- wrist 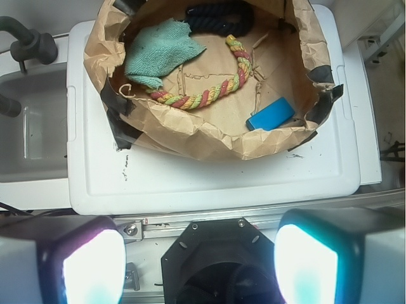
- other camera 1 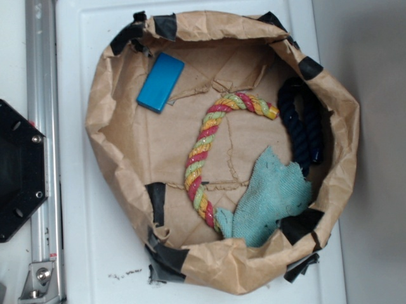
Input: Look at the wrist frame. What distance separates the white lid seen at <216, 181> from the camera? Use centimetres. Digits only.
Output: 28.7
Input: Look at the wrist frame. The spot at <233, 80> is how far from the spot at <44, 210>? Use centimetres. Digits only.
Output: 34.1
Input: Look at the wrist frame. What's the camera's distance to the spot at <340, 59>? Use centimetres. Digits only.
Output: 29.3
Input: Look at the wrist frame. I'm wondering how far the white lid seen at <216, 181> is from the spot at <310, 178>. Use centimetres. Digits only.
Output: 13.3
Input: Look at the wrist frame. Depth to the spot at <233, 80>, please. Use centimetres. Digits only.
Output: 29.7
